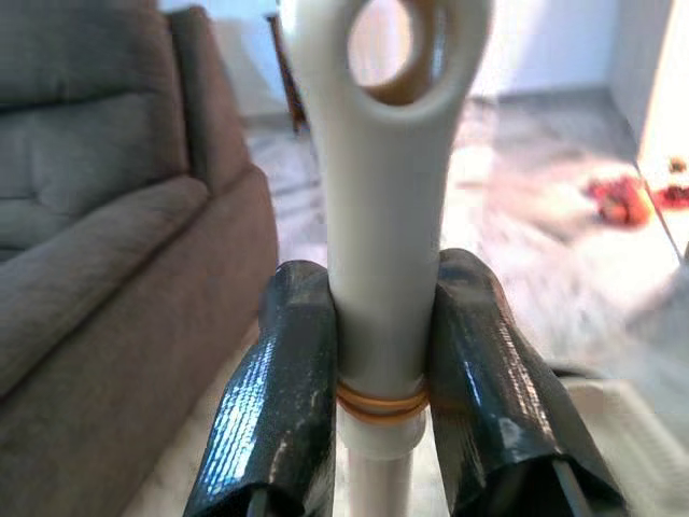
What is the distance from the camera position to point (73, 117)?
86.5 centimetres

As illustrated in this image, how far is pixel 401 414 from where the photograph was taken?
9.2cm

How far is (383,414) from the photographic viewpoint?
0.091 meters

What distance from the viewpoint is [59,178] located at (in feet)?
2.953

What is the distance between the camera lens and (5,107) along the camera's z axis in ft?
3.039

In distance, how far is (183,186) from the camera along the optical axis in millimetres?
907

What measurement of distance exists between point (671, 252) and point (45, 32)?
1611mm

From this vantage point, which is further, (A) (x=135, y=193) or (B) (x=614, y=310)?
(B) (x=614, y=310)

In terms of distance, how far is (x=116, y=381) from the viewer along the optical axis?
0.800m

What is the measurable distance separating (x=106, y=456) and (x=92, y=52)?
2.425 ft

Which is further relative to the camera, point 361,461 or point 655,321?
point 655,321

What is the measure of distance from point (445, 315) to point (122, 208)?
2.913 feet

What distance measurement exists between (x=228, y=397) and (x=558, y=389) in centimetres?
5.0

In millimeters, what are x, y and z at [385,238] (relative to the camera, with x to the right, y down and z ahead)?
(6, -3, 72)

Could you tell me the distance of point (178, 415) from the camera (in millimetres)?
932

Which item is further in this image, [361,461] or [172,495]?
[172,495]

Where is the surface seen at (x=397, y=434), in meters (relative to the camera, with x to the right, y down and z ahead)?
(0.011, 0.040, 0.098)

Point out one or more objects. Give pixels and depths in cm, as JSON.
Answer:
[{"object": "white broom handle", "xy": [379, 217], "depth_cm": 7.0}]
